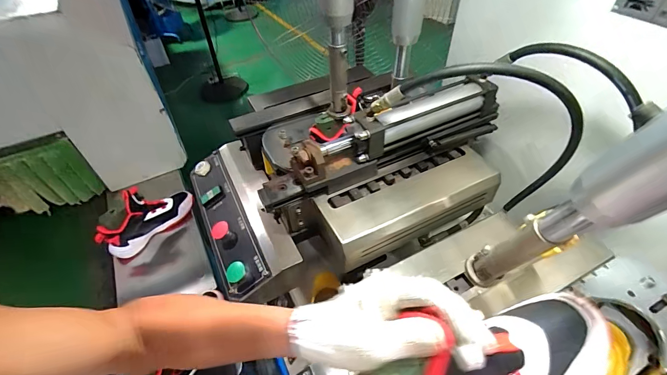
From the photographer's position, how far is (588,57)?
0.53 meters

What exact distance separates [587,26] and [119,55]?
3.742 ft

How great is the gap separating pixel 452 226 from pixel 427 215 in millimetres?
213

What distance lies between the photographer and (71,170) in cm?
101.6

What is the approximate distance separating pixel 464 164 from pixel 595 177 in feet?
1.33

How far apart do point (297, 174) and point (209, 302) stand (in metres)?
0.30

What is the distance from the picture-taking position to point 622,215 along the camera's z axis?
0.27 m

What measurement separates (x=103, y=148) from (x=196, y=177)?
477mm

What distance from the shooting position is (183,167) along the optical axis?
1201 millimetres

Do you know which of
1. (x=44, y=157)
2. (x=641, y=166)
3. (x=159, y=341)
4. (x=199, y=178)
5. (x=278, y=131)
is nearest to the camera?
(x=641, y=166)

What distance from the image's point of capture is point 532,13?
29.44 inches

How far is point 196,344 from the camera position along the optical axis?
1.147 ft

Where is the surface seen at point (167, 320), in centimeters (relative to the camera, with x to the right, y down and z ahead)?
(-17.7, 14.1, 34.9)

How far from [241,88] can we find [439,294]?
2.76m

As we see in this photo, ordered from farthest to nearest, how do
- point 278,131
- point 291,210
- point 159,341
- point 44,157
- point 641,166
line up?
point 44,157 → point 278,131 → point 291,210 → point 159,341 → point 641,166

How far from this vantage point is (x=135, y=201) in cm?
91.8

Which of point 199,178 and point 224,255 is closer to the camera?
point 224,255

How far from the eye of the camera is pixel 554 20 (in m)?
0.74

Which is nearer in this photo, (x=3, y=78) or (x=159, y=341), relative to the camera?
(x=159, y=341)

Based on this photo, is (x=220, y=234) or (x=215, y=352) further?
(x=220, y=234)

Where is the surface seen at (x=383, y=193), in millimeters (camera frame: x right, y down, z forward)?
(95, 11, 631)

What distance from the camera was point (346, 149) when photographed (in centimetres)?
61.3

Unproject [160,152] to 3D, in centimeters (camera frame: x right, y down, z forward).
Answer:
(-59.4, -12.2, 113.3)
